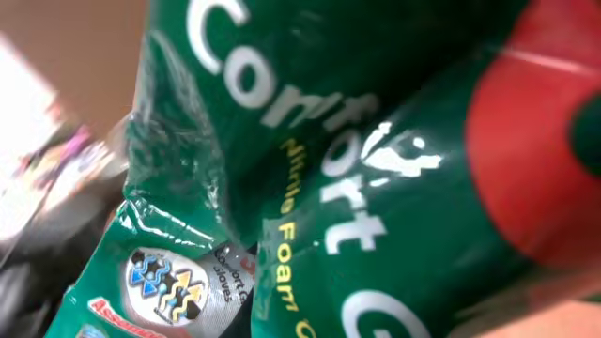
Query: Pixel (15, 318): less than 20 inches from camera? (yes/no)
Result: Yes.
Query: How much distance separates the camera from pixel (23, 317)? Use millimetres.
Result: Approx. 278 millimetres.
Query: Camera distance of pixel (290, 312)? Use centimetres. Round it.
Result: Approx. 7 centimetres.
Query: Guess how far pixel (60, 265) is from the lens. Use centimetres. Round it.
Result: Approx. 29 centimetres.
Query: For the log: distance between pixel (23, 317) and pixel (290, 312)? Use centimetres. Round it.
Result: Approx. 34 centimetres.
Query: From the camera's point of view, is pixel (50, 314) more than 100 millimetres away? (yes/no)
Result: Yes.
